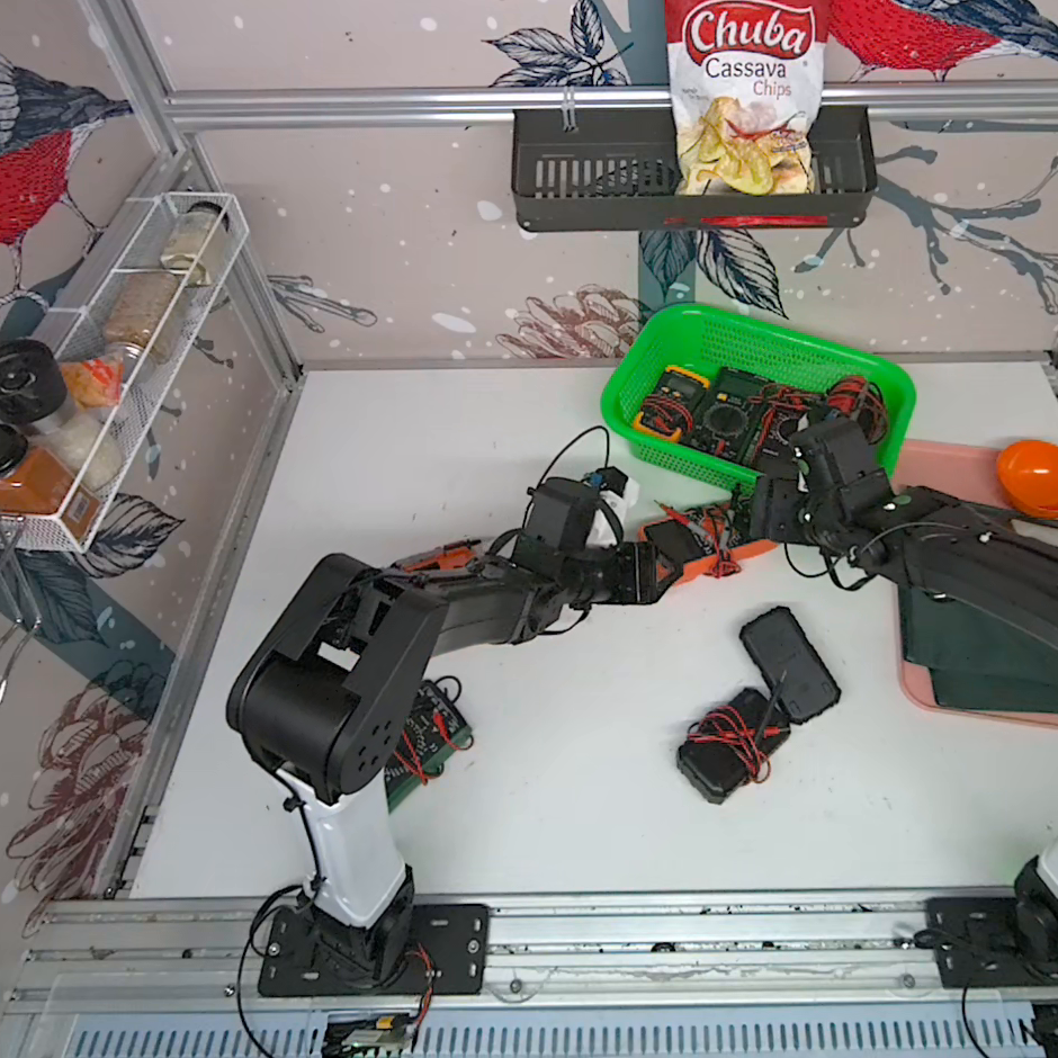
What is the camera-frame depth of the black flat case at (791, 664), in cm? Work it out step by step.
Real span ≈ 11.4 cm
Edge pixels: (763, 616), (819, 711)
Apparent span = √((819 − 763)² + (711 − 616)²) = 110 px
Focal length ≈ 820 px
Distance = focal length × real span / apparent span = 820 × 11.4 / 110 = 85.0 cm
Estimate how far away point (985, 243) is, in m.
1.157
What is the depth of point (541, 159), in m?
0.961
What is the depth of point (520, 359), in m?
1.271
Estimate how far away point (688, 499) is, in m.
1.065
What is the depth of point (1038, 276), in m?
1.204
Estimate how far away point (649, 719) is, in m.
0.880
